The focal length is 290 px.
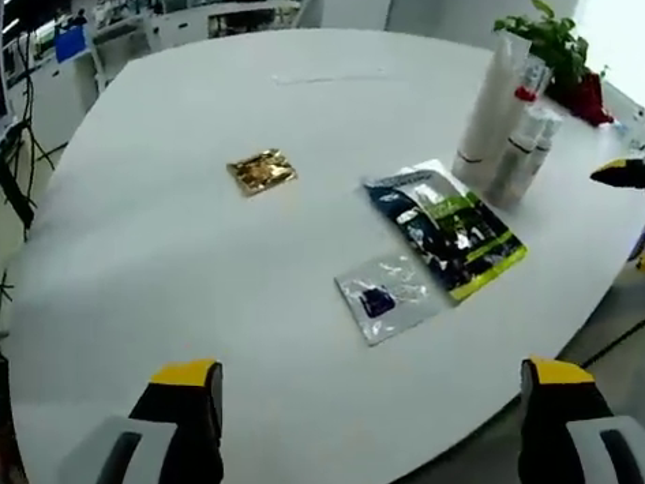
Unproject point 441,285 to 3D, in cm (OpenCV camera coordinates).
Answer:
(9.8, 3.7, 22.4)

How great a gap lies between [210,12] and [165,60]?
5.244 feet

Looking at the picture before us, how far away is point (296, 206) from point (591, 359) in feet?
1.089

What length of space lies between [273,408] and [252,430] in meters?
0.021

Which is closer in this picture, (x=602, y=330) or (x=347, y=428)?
(x=347, y=428)

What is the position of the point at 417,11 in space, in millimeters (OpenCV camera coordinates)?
(973, -2646, 2394)

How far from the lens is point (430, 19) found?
7.650ft

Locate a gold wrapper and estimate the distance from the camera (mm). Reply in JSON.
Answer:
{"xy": [261, 172], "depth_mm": 308}

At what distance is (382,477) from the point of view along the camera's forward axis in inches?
5.28

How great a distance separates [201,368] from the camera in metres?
0.090

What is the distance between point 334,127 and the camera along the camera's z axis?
378mm

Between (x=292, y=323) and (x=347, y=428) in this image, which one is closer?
(x=347, y=428)

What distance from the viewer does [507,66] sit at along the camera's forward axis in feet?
0.645

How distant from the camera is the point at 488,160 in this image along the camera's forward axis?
0.282 meters

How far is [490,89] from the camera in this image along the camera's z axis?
221mm

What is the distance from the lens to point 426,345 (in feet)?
0.631

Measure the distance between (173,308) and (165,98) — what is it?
0.449 meters

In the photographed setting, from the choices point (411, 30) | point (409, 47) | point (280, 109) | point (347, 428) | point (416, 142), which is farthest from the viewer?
point (411, 30)
